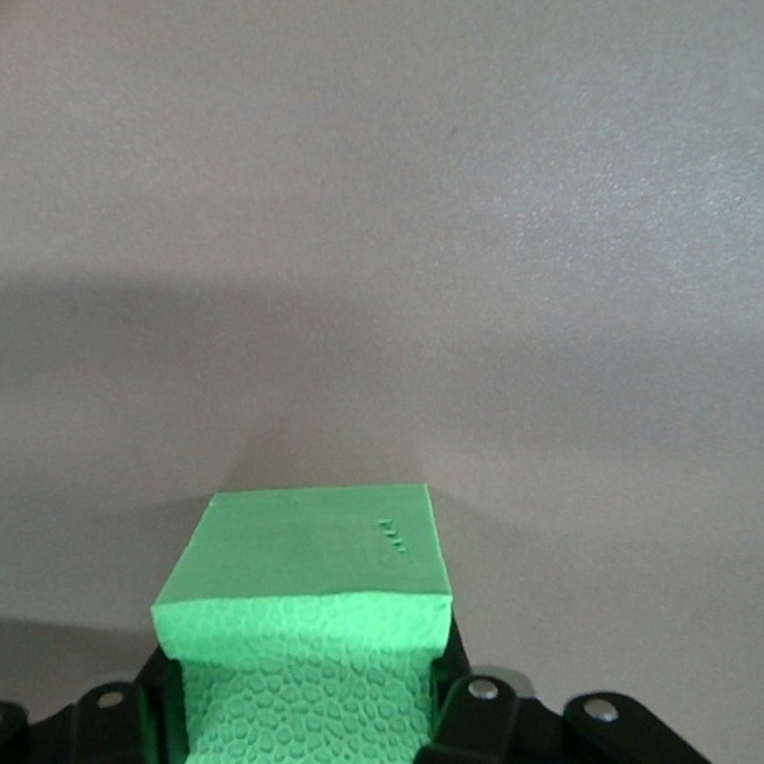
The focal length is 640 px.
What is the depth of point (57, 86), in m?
0.161
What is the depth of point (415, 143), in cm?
16.2
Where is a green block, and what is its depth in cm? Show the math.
Pixel: (305, 607)
Edge pixels: (159, 639), (445, 639)
Span in the image = 445 - 159 = 286 px
Physical span: about 5.5 cm
Distance = focal length * physical span / span in the image = 640 * 5.5 / 286 = 12.3 cm
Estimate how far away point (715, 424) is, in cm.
17.5
